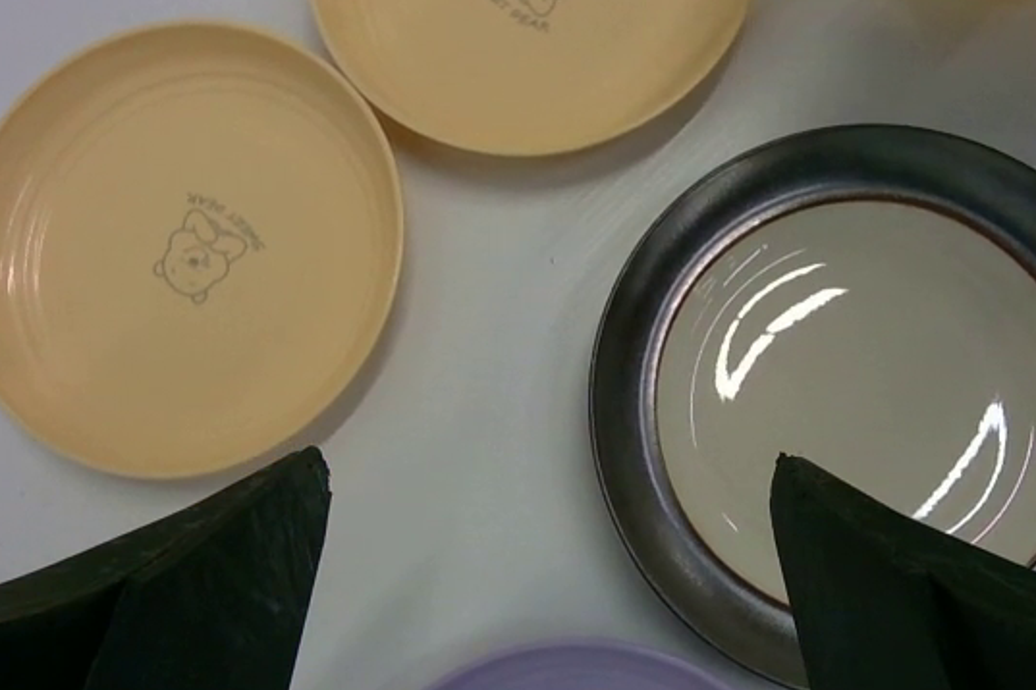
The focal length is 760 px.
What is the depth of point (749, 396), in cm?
31.5
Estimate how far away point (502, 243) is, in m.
0.333
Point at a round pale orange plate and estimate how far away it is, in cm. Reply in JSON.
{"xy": [184, 201], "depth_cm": 34.1}
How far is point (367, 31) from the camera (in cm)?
34.2
